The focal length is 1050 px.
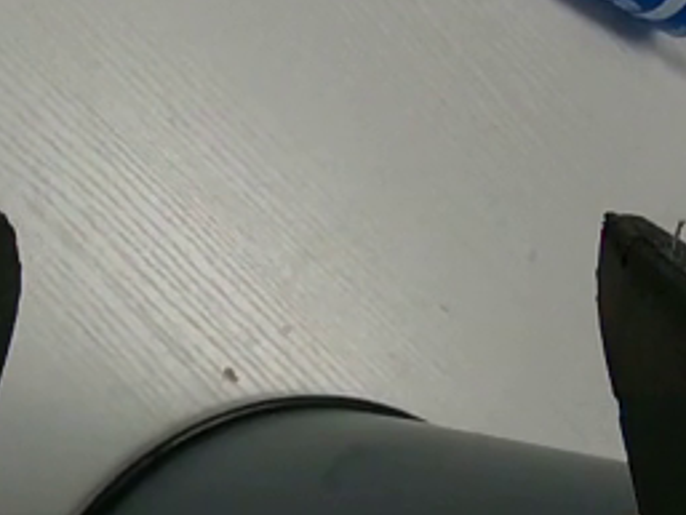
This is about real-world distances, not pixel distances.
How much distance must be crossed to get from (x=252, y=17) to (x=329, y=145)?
0.065m

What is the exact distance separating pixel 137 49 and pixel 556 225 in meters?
0.212

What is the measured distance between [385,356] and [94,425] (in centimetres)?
12.6

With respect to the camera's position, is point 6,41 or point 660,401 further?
point 6,41

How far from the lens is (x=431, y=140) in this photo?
0.477m

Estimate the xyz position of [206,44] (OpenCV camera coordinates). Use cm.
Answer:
(-5.8, -9.1, 43.9)

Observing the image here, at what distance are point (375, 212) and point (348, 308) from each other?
4.4 centimetres

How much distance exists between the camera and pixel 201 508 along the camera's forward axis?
0.353 metres

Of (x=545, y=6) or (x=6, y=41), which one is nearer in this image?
(x=6, y=41)

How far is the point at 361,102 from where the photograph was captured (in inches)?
18.30

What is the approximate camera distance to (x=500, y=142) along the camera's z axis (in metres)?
0.491

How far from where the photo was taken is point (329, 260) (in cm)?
45.4

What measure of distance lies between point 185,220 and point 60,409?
0.288ft

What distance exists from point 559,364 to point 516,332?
2.7 cm

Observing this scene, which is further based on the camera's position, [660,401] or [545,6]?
[545,6]

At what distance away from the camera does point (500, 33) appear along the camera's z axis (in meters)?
0.495

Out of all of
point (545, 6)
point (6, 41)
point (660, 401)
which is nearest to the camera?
point (660, 401)

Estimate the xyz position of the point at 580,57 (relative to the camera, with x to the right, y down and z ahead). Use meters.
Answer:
(0.118, -0.099, 0.512)

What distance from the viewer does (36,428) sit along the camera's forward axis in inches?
15.92

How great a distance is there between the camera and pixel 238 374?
0.436 metres

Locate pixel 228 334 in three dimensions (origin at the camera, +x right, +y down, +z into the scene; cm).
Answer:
(-4.7, 3.0, 43.5)

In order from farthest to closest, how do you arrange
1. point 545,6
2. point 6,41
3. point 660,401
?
point 545,6 → point 6,41 → point 660,401

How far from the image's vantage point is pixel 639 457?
0.430 ft
